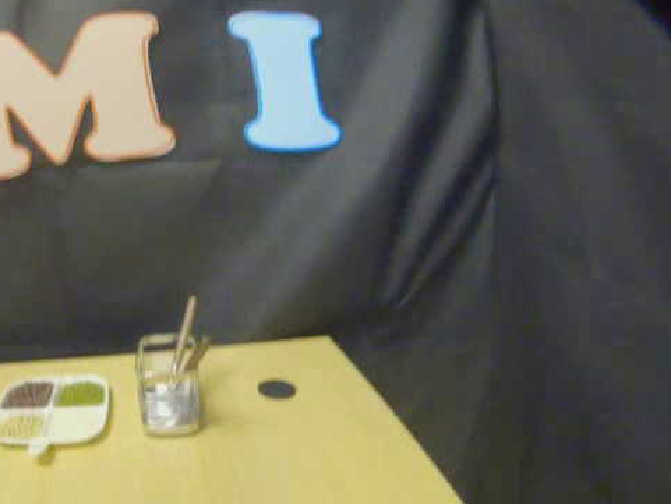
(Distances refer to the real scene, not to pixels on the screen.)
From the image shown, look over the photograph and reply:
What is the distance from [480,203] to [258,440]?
0.69m

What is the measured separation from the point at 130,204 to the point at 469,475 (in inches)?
40.41

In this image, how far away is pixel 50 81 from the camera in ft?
2.07

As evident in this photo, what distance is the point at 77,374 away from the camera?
0.63m

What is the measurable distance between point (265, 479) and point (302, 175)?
57.8 cm

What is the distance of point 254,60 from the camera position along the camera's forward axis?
75.3cm

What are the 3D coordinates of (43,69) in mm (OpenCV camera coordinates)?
(-436, -396, 621)

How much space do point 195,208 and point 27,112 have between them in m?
0.36

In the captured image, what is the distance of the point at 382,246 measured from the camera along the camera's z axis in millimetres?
870

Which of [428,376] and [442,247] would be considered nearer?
[442,247]

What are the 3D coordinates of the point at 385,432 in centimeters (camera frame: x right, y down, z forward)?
(8.5, 27.0, 59.2)

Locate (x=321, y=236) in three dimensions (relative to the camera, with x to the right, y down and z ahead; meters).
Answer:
(-0.024, -0.031, 0.825)

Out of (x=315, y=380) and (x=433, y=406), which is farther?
(x=433, y=406)

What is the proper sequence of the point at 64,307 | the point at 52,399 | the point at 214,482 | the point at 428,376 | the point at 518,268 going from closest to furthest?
the point at 214,482, the point at 52,399, the point at 64,307, the point at 518,268, the point at 428,376

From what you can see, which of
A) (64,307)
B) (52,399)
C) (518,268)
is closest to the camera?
(52,399)

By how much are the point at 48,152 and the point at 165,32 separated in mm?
325

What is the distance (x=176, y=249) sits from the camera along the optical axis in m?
0.78

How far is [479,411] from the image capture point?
0.99 metres

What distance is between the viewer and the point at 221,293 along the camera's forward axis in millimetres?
816

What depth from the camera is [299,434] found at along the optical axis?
1.835 ft

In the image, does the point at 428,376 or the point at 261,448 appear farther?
the point at 428,376

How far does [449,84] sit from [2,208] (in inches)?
34.56

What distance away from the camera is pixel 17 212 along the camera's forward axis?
0.65 metres
